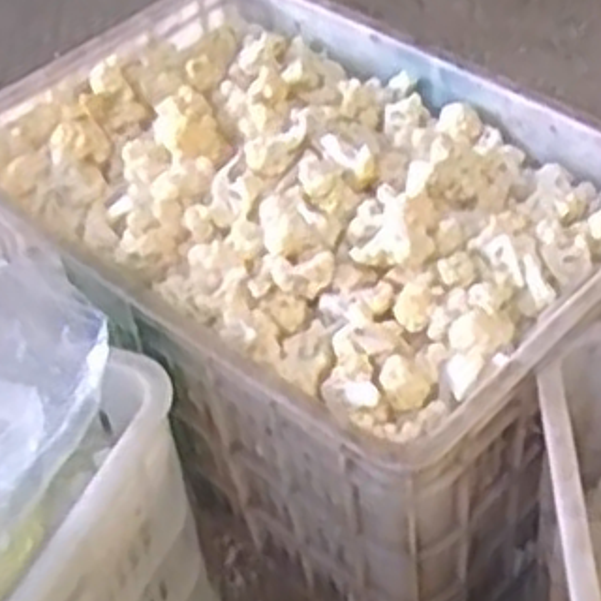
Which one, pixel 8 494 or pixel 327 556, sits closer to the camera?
pixel 8 494

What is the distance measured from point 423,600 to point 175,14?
52.8cm

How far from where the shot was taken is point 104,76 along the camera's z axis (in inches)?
36.82

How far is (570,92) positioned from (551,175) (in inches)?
18.83

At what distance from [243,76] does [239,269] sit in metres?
0.22

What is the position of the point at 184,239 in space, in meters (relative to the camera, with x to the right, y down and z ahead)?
(-0.081, -0.042, 0.845)

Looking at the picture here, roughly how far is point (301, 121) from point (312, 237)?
126 millimetres

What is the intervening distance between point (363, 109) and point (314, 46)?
0.09 m

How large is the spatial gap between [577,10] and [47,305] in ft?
3.22

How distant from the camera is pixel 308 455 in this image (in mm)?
755

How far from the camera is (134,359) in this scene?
74.1 cm

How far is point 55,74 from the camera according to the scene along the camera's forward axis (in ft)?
3.17

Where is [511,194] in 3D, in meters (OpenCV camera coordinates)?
(0.157, -0.078, 0.869)

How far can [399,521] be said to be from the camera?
72.5 cm

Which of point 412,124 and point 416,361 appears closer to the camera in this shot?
point 416,361

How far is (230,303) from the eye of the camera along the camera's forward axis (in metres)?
0.79

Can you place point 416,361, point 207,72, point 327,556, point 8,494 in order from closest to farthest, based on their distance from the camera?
1. point 8,494
2. point 416,361
3. point 327,556
4. point 207,72

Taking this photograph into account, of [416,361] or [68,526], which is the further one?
[416,361]

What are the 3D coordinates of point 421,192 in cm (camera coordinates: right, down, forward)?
(8.7, -7.7, 84.1)

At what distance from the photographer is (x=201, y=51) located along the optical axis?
0.99 m

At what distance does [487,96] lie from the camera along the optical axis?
91.3cm

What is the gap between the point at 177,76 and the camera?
37.70 inches

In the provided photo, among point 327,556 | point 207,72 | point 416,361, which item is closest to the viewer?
point 416,361
